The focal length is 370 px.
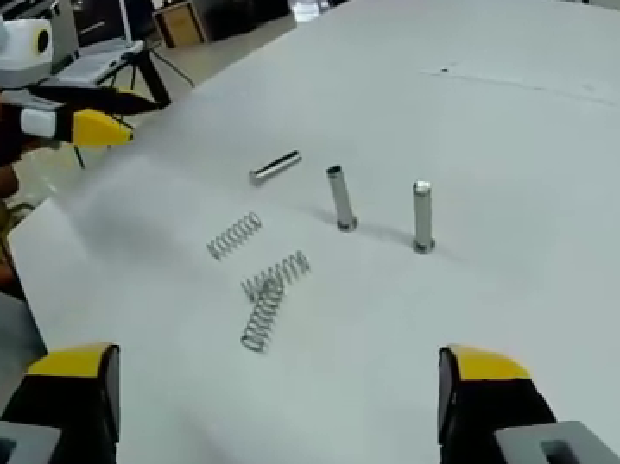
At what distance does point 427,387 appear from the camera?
0.644 ft

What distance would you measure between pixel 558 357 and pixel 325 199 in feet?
0.79

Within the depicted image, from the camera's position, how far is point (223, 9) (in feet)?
14.06

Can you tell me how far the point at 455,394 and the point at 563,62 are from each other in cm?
57.8

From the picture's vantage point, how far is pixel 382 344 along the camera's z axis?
22.4 centimetres

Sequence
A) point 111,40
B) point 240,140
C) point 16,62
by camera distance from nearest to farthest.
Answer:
point 16,62 → point 240,140 → point 111,40

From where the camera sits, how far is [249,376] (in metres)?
0.23

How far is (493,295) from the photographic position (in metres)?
0.23

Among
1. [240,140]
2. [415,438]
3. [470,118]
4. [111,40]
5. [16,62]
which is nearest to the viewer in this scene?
[415,438]

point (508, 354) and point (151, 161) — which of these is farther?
point (151, 161)

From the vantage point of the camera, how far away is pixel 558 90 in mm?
373

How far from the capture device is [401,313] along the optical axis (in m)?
0.24

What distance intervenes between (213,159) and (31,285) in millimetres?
290

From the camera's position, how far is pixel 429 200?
23.5 centimetres

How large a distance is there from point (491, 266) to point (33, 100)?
0.38m

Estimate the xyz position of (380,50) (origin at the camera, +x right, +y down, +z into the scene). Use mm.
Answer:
(133, -319, 589)

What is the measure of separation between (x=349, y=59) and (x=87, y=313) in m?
0.56

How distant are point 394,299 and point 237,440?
13.9cm

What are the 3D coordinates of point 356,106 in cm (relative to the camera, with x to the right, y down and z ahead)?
(6.3, -16.3, 45.7)

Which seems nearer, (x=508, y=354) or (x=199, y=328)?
(x=508, y=354)

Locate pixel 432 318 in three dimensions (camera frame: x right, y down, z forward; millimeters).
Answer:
(81, 58, 228)

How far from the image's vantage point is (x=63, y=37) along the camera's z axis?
13.176 feet

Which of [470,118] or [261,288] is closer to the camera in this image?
[261,288]
